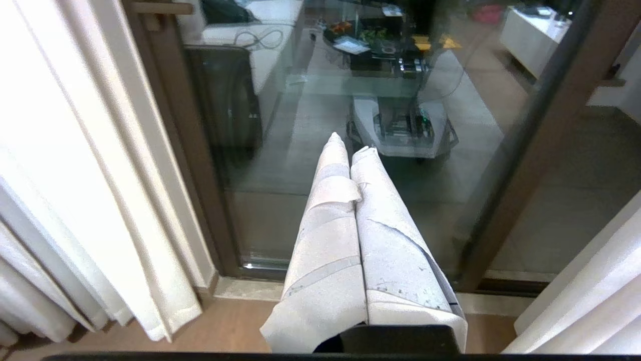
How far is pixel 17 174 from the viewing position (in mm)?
636

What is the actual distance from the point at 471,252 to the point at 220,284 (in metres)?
0.95

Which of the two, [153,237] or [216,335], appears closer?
[153,237]

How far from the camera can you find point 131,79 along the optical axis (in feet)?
2.24

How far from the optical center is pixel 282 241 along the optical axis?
117.3 centimetres

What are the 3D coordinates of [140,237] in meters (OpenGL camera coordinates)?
(-0.458, -0.130, -0.821)

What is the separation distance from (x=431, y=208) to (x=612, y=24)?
59.6 cm

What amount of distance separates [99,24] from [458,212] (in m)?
1.03

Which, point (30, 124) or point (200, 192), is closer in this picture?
point (30, 124)

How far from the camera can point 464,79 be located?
0.74 meters

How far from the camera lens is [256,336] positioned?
114.3 centimetres

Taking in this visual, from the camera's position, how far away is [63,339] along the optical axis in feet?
3.47

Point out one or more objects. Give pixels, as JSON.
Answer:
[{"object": "glass", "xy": [310, 151]}]

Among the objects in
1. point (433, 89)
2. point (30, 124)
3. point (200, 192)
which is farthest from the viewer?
point (200, 192)

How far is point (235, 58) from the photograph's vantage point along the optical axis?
0.73m

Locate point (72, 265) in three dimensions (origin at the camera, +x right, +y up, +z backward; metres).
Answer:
(-0.672, -0.215, -0.871)

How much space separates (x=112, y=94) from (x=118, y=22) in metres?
0.14

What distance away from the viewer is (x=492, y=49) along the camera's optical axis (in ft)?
2.27
